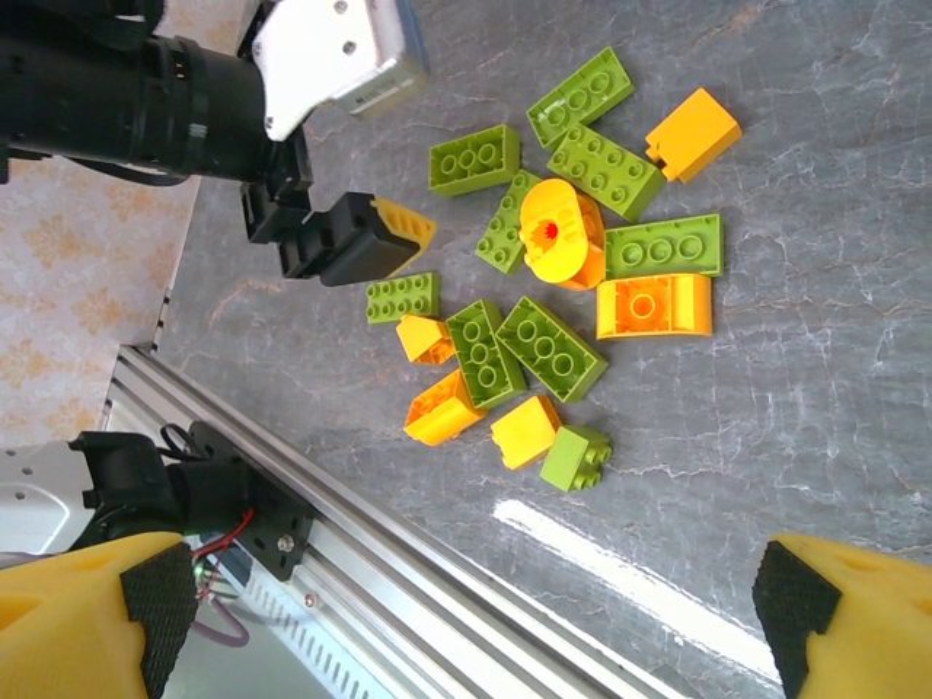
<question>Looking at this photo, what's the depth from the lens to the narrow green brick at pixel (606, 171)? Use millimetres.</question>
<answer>Looks like 328mm.</answer>
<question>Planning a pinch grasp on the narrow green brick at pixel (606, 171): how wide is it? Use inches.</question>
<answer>Probably around 1.2in.</answer>
